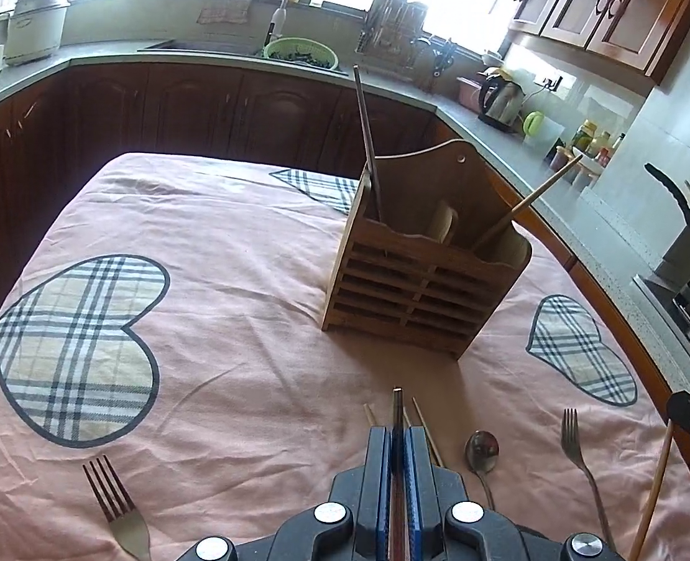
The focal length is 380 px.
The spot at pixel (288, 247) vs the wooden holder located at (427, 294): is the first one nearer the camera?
no

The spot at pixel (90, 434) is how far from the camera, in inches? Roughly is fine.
9 inches

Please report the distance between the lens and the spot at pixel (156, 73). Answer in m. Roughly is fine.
1.17 metres

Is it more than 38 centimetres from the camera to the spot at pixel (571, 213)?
yes

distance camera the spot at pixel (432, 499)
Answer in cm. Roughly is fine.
8 centimetres

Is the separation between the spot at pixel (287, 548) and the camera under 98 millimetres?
yes

